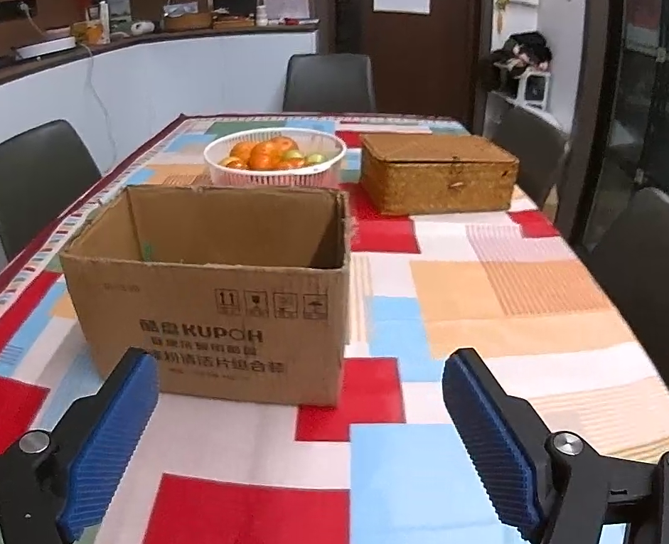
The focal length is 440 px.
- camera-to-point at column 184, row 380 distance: 365 millimetres
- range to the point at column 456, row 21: 2191 millimetres
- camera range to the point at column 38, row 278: 514 millimetres
